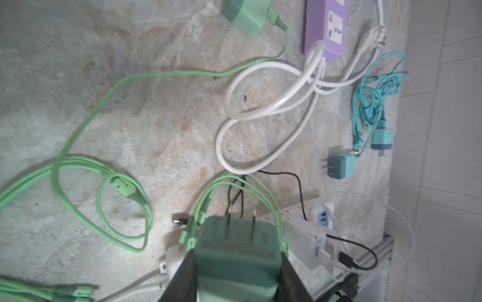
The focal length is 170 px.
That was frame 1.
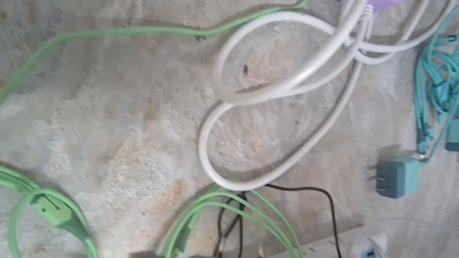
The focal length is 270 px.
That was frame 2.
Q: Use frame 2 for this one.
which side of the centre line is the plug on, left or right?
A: Right.
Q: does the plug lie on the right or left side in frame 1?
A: Right.
